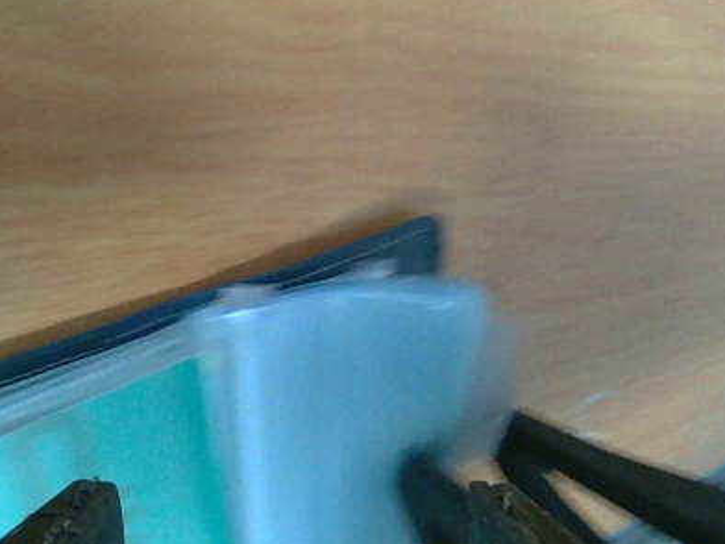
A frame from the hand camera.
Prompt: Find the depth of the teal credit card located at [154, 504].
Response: 144 millimetres.

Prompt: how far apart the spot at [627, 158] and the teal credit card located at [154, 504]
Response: 218 millimetres.

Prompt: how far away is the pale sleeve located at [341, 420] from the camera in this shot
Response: 174 millimetres.

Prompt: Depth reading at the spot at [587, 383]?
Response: 312 millimetres.

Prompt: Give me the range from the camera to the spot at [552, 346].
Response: 280 millimetres.

